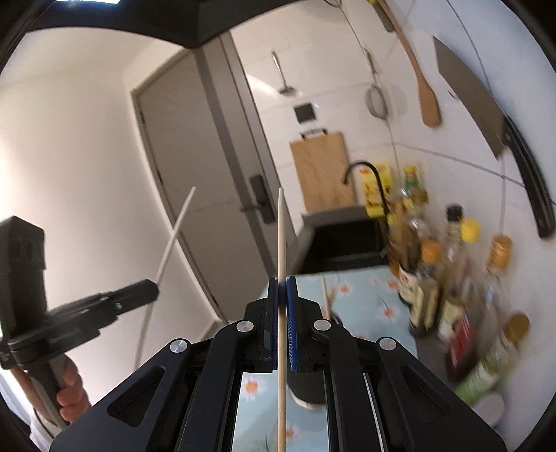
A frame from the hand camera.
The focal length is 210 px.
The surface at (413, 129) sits 18.9 inches from the camera.
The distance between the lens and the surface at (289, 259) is 31.7 inches.
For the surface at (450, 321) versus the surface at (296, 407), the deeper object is the surface at (296, 407).
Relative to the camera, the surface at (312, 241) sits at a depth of 36.4 inches.
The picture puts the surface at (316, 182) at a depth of 39.3 inches.
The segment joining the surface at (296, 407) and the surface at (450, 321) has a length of 11.6 inches.
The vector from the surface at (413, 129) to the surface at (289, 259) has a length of 24.5 inches.
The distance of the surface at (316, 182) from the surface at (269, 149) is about 11.3 inches.
